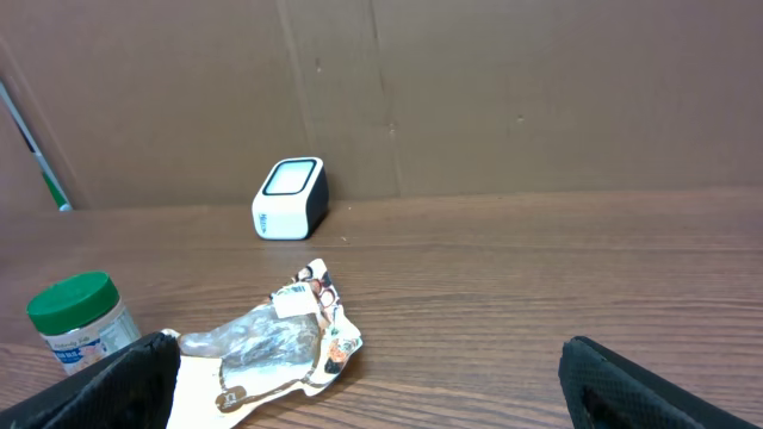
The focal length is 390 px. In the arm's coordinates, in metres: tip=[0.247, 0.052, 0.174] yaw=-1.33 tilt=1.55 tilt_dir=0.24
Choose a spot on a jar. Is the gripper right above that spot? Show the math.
Jar: at (78, 314)
Going straight down, the gripper lands: below the image
Error right in the image: about -0.288 m
Error up in the image: about 0.194 m
Image right, in the arm's axes = (cos(yaw), sin(yaw)) = (cos(-1.33), sin(-1.33)) = (0.238, -0.971)
Image up, in the arm's axes = (-sin(yaw), cos(yaw)) = (0.971, 0.238)
Move = error right * image right + error up * image up = -0.288 * (0.238, -0.971) + 0.194 * (0.971, 0.238) = (0.120, 0.326) m
New position = tip + move = (0.247, 0.052) + (0.120, 0.326) = (0.367, 0.378) m
Distance to move = sqrt(0.120^2 + 0.326^2) = 0.347 m
Lined up (within 0.02 m)? 0.347 >= 0.02, so no
